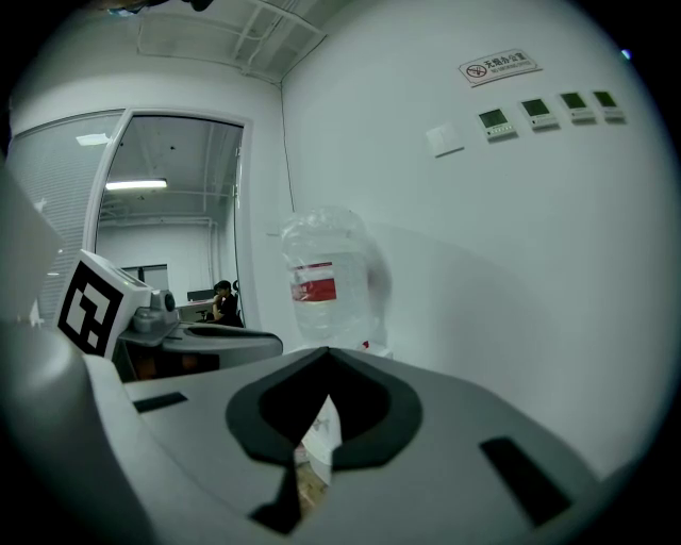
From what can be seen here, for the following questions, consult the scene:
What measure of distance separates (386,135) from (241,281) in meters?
0.981

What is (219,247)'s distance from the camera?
3.620 metres

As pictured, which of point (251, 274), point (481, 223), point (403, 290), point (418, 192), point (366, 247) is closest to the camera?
point (481, 223)

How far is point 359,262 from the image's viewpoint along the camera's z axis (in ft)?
1.435

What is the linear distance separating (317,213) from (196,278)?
4569mm

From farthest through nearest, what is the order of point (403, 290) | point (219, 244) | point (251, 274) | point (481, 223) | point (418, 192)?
point (219, 244) > point (251, 274) > point (403, 290) > point (418, 192) > point (481, 223)

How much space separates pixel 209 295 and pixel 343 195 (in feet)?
13.455

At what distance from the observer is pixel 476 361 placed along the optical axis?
30.8 centimetres

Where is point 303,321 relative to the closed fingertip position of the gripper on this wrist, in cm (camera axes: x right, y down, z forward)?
(-8.9, 9.5, 35.5)

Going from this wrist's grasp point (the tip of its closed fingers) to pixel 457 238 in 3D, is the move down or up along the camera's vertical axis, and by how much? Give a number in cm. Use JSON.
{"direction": "up", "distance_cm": 13.5}

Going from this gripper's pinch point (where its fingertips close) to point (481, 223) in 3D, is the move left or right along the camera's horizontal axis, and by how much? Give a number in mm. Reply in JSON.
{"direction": "right", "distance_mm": 345}

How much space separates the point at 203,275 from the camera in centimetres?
343.1

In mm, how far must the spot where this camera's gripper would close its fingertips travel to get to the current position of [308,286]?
321

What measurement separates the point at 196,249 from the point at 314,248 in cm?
461.9

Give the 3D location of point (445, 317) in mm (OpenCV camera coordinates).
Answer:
(292, 122, 376)

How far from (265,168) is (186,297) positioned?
4080mm

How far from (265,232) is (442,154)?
941mm

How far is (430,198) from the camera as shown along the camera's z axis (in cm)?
37.5

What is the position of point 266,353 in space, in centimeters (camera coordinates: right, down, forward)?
(-6.6, 7.8, 13.8)

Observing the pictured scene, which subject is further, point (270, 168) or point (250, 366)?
point (270, 168)

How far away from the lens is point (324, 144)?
64.8 cm

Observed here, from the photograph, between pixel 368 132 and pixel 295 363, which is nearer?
pixel 295 363

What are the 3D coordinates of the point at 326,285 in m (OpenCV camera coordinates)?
(-0.026, 0.034, 0.408)

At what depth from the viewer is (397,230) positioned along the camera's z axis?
46.0cm

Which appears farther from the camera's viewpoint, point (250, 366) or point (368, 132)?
point (368, 132)

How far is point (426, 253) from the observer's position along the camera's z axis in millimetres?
404

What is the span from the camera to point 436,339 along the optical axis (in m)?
0.393
